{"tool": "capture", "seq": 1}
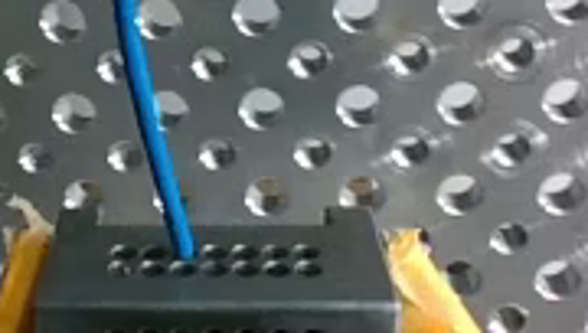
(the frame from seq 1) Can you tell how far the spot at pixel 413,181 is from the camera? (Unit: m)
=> 0.208 m.
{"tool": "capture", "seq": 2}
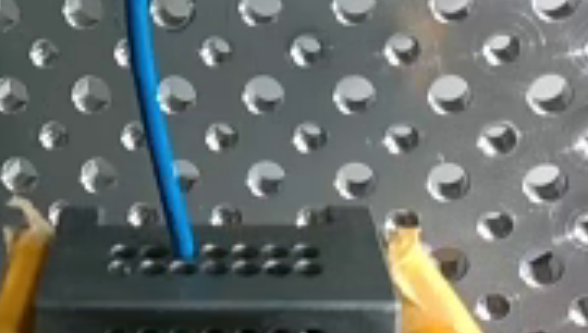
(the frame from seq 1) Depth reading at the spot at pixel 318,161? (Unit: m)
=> 0.210 m.
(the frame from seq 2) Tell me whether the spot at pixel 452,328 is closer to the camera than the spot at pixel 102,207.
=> Yes.
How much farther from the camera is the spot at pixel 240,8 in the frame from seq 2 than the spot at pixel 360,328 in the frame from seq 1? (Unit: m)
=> 0.108 m.
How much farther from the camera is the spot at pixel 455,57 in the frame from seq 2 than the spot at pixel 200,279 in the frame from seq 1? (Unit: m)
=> 0.107 m.
